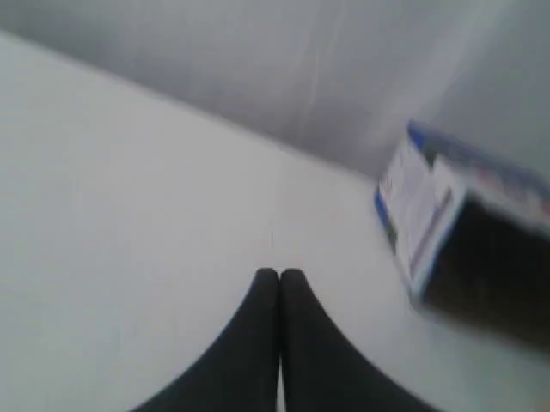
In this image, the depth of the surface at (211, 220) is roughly 18.1 inches.
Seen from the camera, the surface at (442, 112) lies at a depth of 29.5 inches.
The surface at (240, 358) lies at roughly 2.9 inches from the camera.
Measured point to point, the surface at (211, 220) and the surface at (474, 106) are 21.0 inches apart.
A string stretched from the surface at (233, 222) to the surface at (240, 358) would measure 15.8 inches.
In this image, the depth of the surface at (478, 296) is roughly 20.6 inches.
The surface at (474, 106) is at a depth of 29.2 inches.
